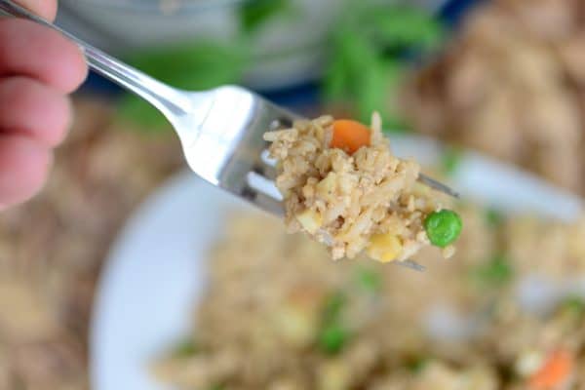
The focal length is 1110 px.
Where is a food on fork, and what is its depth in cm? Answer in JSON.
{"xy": [358, 191], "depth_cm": 23.8}
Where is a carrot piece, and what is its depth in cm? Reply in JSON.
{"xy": [350, 136], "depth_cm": 25.0}
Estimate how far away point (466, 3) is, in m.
0.34
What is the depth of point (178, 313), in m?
0.34
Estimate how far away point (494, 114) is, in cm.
36.3
